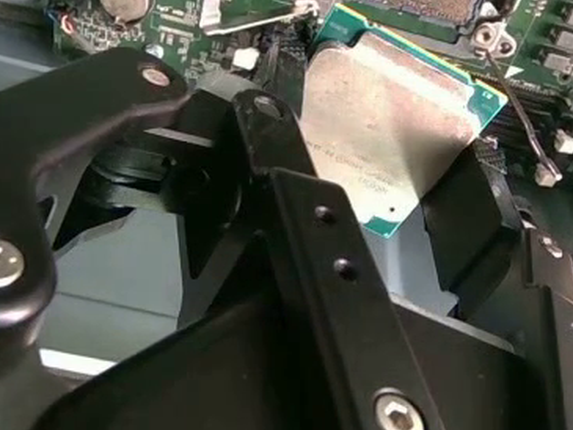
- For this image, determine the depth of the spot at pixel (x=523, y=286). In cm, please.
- That's 10.6 cm.
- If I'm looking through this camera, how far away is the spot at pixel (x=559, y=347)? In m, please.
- Estimated at 0.087 m.
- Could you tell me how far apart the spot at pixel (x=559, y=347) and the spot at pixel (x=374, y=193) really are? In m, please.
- I'd say 0.070 m.
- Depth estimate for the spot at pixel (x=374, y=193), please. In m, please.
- 0.151 m.
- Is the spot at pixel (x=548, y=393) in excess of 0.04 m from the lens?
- Yes.
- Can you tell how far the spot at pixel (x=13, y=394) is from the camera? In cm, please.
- It's 6.6 cm away.
